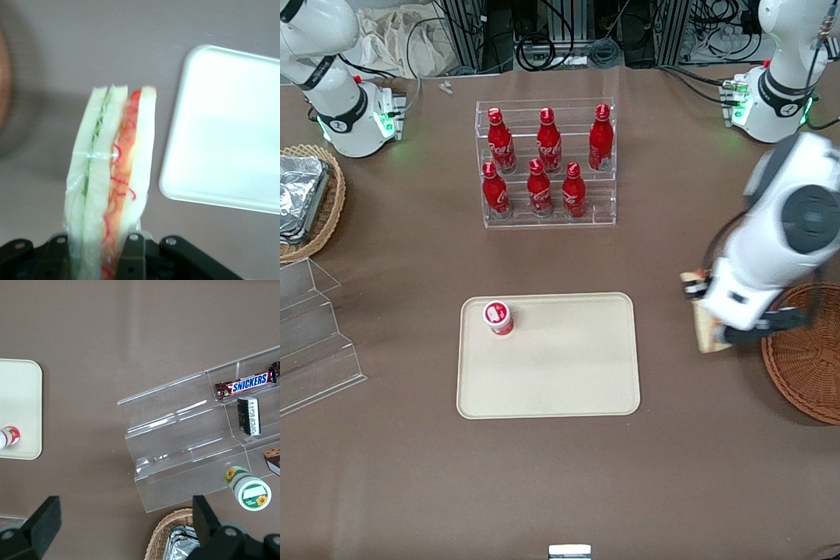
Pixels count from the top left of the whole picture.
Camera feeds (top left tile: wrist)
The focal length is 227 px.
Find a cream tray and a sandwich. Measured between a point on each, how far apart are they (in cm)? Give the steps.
Cream tray: pixel (240, 134), depth ≈ 38.9 cm
Sandwich: pixel (112, 175), depth ≈ 12.6 cm
Offset in the image plane ≈ 19.5 cm
Depth offset = 38.9 - 12.6 = 26.3 cm
Straight-line distance = sqrt(offset in the image plane^2 + depth offset^2) = sqrt(19.5^2 + 26.3^2) = 32.7 cm
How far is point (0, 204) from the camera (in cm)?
41.7
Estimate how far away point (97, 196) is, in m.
0.122
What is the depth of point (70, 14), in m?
0.335
